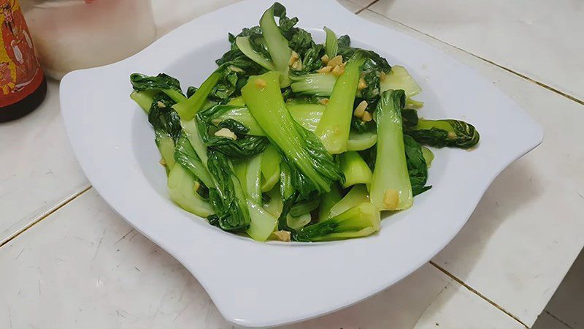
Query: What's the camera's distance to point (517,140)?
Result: 496 mm
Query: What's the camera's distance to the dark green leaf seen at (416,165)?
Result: 496 mm
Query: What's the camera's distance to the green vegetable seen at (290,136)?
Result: 482 mm
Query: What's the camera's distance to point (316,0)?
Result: 615 mm
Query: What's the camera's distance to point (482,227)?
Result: 527 mm
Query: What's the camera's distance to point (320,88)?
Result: 525 mm
